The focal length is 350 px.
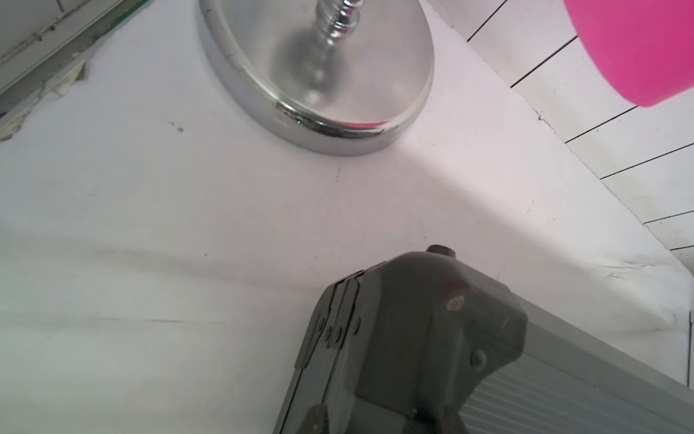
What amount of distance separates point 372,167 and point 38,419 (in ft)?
0.61

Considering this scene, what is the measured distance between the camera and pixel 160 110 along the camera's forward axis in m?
0.18

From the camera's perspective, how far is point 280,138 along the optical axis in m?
0.20

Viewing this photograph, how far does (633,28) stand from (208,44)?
18.8 cm

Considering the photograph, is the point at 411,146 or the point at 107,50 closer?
the point at 107,50

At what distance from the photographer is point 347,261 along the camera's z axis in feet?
0.65

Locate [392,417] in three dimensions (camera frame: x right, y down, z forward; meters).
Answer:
(0.011, 0.043, 0.077)

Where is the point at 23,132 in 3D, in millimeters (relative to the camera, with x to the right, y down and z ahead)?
(-135, -33, 155)

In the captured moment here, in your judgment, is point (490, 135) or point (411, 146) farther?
point (490, 135)

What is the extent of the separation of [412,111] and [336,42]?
0.06 metres

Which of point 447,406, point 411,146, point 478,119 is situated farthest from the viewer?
point 478,119

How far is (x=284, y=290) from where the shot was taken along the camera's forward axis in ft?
0.59

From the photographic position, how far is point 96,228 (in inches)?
6.15

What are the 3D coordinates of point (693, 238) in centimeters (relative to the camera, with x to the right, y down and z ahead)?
(36.4, 2.1, 33.9)

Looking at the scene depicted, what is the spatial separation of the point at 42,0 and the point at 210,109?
0.262 ft

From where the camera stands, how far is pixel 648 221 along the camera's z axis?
352mm

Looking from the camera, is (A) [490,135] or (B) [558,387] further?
(A) [490,135]

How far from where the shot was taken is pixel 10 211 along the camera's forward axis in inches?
5.77

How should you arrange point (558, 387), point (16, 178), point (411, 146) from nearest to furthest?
point (558, 387)
point (16, 178)
point (411, 146)

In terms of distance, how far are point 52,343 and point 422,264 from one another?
147mm

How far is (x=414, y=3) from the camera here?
245 mm

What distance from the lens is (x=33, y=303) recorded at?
142 mm

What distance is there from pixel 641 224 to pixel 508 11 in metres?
0.25
